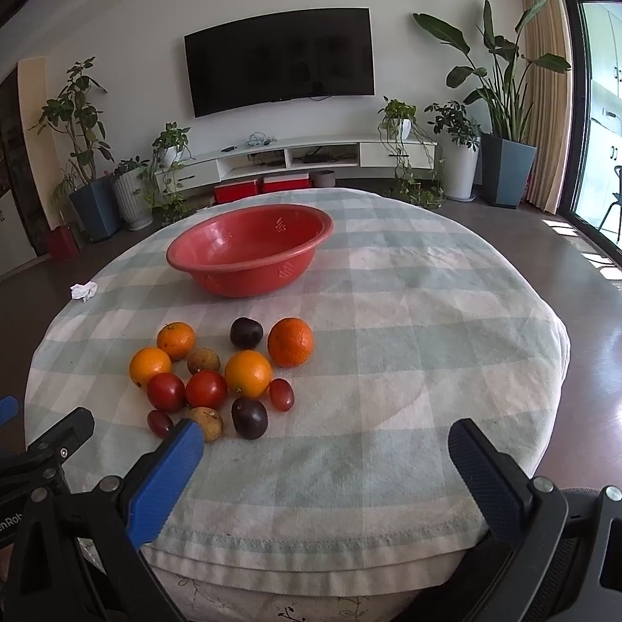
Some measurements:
Does the width of the dark purple fruit @ (249,414) exceed 10 millimeters? Return a boolean. -> true
Versus the white tissue @ (79,291), is the dark purple fruit @ (249,414) further right or further left in the image? -> right
The dark purple fruit @ (249,414) stays put while the white tissue @ (79,291) is moved to it. Is that move closer to the camera or farther from the camera? -> closer
In camera-relative terms, what left/right, up/down and forward/back movement carries the white tissue @ (79,291) to the position of the red perforated bowl @ (249,252)? Measure in mm. -> 280 right, then 47 up, then 50 forward
To bring the dark purple fruit @ (249,414) over to the red perforated bowl @ (249,252), does the robot need to move it down or up in the image? -> up
